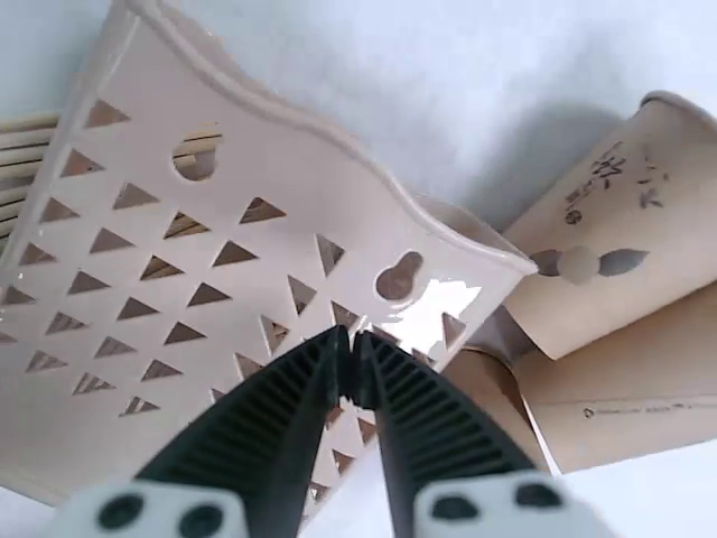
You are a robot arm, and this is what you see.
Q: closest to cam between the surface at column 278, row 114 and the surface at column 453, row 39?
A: the surface at column 278, row 114
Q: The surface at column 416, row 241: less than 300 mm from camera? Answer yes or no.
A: yes
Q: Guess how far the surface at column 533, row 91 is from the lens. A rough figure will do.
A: 208 mm
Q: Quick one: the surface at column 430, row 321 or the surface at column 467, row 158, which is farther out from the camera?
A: the surface at column 467, row 158
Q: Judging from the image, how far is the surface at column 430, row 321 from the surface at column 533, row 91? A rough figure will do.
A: 113 mm
